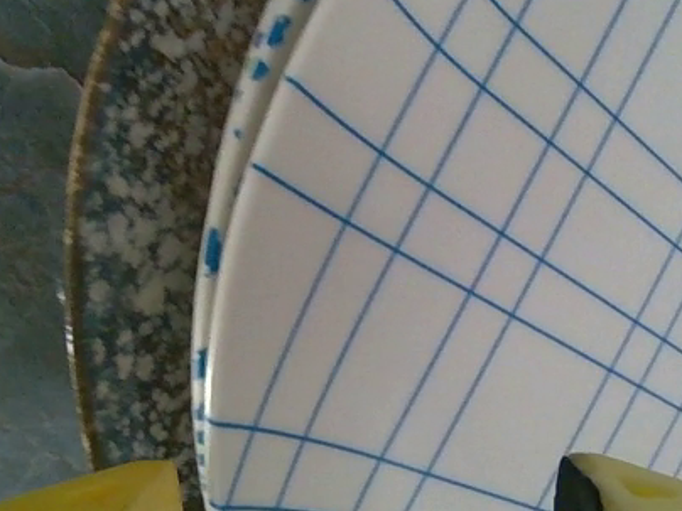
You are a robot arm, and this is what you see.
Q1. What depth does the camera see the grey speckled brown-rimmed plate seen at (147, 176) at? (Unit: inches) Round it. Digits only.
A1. 4

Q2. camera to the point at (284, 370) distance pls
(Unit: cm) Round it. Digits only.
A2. 11

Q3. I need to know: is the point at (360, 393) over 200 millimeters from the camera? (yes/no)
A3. No.

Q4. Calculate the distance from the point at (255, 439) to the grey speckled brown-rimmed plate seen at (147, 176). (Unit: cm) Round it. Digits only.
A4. 5

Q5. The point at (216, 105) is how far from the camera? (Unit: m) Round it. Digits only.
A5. 0.11

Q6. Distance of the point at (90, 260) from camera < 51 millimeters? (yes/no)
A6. No.

